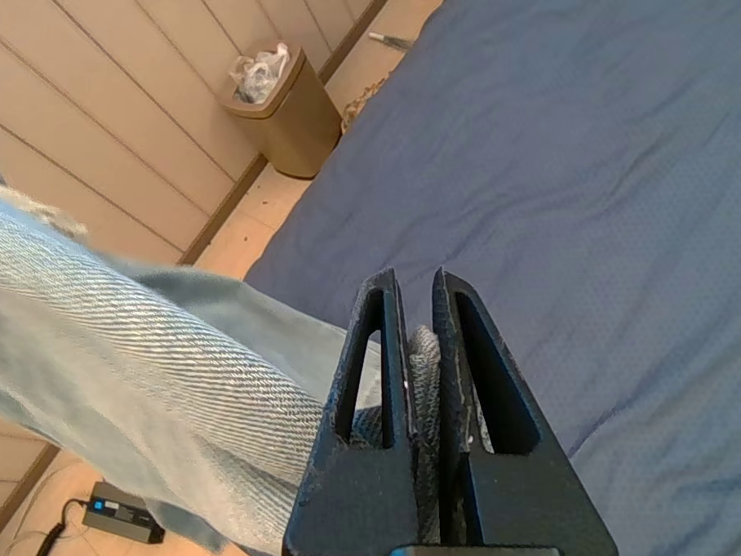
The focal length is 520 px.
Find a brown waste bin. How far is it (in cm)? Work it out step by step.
Location: (290, 125)
Edge pixels: (252, 141), (325, 91)
Span in pixels = √((325 - 252)² + (141 - 91)²) = 88 px
Real span ≈ 24.9 cm
Depth = focal length · real span / span in pixels = 520 · 24.9 / 88 = 147.1 cm
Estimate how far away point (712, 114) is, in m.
0.548
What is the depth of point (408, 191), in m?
0.659
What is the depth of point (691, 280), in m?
0.498
